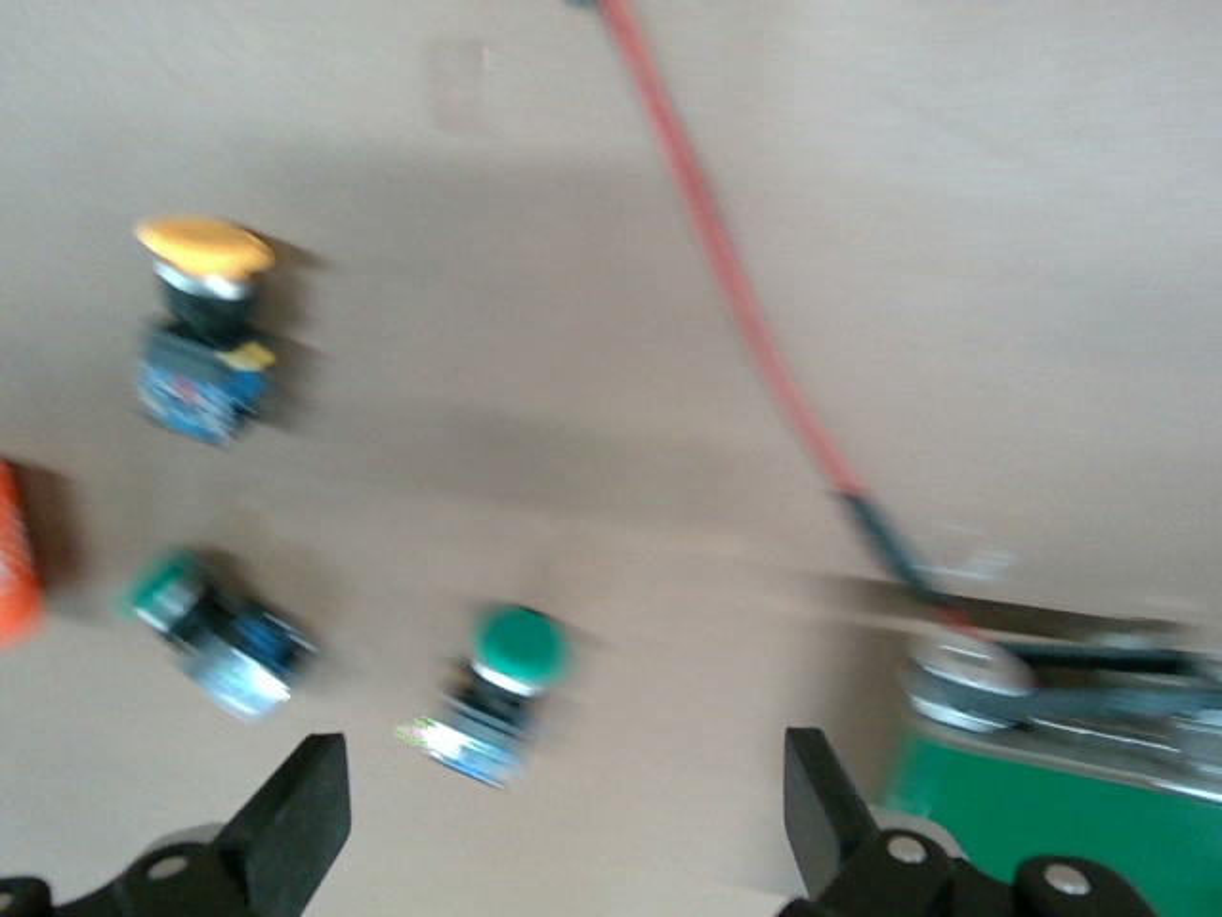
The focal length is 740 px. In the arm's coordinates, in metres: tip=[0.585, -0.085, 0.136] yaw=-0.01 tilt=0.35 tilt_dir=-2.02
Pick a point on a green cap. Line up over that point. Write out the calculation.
Green cap: at (520, 644)
Going straight down, the gripper lands at: (646, 479)
Gap right in the image ~ -0.051 m
Gap up in the image ~ -0.070 m
Image right, in the arm's axes = (cos(yaw), sin(yaw)) = (cos(-0.01), sin(-0.01)) = (1.000, -0.010)
Image up, in the arm's axes = (-sin(yaw), cos(yaw)) = (0.010, 1.000)
Move = gap right * image right + gap up * image up = -0.051 * (1.000, -0.010) + (-0.070) * (0.010, 1.000) = (-0.052, -0.069) m
Goal = tip + move = (0.585, -0.085) + (-0.052, -0.069) = (0.533, -0.154) m
Distance to move = sqrt((-0.052)**2 + (-0.069)**2) = 0.086 m
Lined up to begin with (within 0.02 m)? 0.086 >= 0.02, so no
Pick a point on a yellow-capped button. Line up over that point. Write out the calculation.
Yellow-capped button: at (205, 247)
Going straight down, the gripper lands at: (646, 479)
Gap right in the image ~ -0.155 m
Gap up in the image ~ 0.093 m
Image right, in the arm's axes = (cos(yaw), sin(yaw)) = (cos(-0.01), sin(-0.01)) = (1.000, -0.010)
Image up, in the arm's axes = (-sin(yaw), cos(yaw)) = (0.010, 1.000)
Move = gap right * image right + gap up * image up = -0.155 * (1.000, -0.010) + 0.093 * (0.010, 1.000) = (-0.154, 0.095) m
Goal = tip + move = (0.585, -0.085) + (-0.154, 0.095) = (0.431, 0.010) m
Distance to move = sqrt((-0.154)**2 + 0.095**2) = 0.181 m
Lined up to begin with (within 0.02 m)? 0.181 >= 0.02, so no
